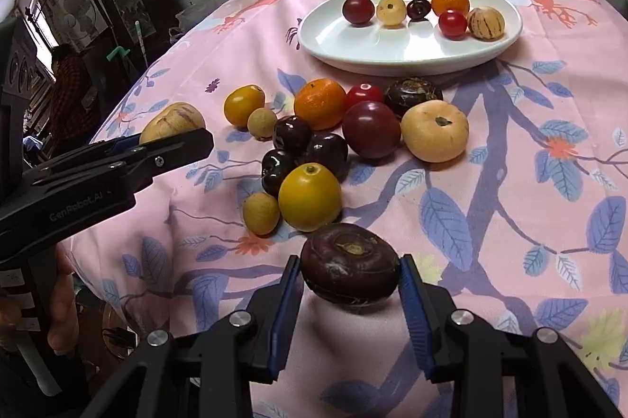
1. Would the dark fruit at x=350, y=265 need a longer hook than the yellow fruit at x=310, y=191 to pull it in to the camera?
No.
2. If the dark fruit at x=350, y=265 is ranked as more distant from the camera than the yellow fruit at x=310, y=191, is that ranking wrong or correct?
Wrong.
